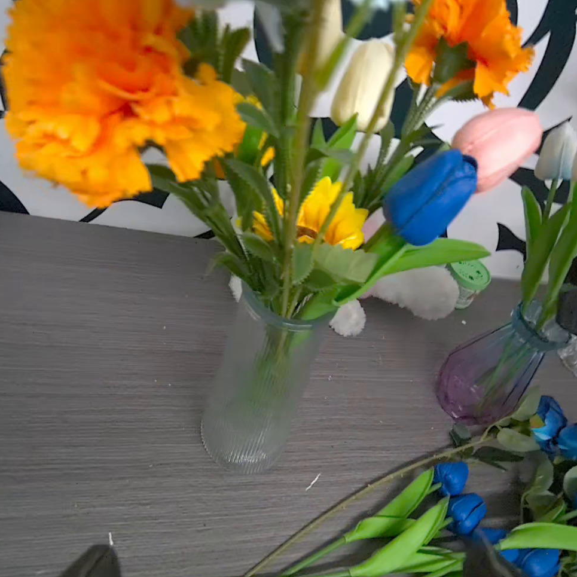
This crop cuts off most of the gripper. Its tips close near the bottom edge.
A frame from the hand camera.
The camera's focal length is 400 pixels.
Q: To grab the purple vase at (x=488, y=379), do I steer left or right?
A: right
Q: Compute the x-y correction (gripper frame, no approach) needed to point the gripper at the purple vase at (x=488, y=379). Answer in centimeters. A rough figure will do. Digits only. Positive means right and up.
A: 22, -14
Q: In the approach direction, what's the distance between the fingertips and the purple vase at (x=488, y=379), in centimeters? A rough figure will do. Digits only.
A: 31
